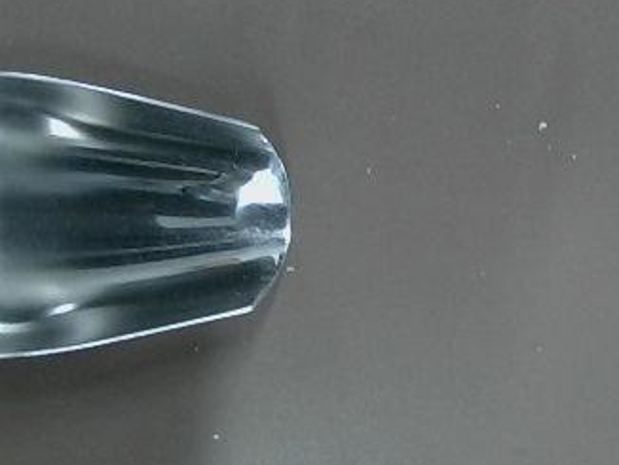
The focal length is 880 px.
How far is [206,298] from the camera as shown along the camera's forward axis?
329 millimetres

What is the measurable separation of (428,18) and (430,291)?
10.8cm

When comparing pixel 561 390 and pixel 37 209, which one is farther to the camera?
pixel 561 390

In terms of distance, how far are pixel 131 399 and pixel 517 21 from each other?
8.36 inches

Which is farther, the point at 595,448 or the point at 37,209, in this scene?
the point at 595,448

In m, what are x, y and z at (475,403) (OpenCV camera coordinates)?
(0.066, 0.068, 0.348)

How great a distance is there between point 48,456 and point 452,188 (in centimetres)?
19.0

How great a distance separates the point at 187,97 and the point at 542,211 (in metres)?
0.147

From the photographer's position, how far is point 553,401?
1.138 ft

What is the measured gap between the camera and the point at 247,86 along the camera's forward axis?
1.133ft

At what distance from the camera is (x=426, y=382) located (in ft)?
1.141

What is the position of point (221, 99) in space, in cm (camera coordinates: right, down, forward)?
(-3.4, -5.2, 34.6)

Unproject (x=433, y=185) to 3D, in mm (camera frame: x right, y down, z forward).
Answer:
(49, -19, 344)

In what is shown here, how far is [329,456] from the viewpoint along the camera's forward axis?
1.149ft

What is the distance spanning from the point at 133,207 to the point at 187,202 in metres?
0.019

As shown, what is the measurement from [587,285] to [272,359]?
129 mm

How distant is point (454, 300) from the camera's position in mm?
346

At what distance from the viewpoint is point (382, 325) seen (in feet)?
1.140

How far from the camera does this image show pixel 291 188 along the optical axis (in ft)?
1.139

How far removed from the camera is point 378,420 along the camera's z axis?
349 mm

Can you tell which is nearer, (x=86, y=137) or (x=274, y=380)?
(x=86, y=137)
